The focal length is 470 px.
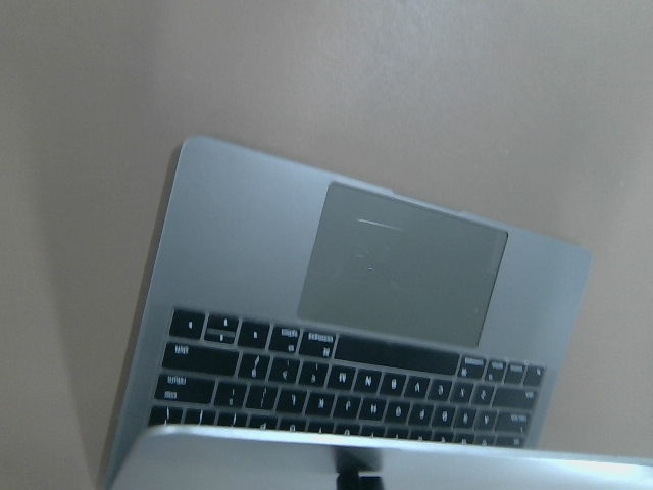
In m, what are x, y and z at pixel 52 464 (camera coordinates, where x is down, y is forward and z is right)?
(0.121, 0.261, -0.152)

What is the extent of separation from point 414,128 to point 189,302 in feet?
0.57

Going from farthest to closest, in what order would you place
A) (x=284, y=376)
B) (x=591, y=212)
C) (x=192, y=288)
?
(x=591, y=212) > (x=284, y=376) > (x=192, y=288)

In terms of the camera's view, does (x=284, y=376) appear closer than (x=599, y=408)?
Yes

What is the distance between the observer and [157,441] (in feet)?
0.49

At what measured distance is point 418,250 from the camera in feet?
1.01

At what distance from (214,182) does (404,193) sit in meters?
0.12

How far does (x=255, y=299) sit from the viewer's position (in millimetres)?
276

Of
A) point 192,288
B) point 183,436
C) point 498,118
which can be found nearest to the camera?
point 183,436

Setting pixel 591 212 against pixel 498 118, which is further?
pixel 591 212

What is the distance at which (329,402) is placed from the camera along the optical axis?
30.2 cm

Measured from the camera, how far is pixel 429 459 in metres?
0.18

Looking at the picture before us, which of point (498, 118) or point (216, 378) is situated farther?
point (498, 118)

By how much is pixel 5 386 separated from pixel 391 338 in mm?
220

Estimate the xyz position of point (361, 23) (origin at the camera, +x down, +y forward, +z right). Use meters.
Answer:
(-0.131, 0.279, 0.021)

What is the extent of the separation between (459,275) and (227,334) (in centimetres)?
15.8

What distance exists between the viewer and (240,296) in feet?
0.90

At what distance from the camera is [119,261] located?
10.09 inches

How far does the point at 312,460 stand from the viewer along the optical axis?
0.18 m

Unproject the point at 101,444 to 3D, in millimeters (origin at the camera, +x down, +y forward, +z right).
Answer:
(112, 268, -128)

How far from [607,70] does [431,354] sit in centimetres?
24.3

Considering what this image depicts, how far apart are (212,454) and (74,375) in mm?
139

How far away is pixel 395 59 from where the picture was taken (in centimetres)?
28.9
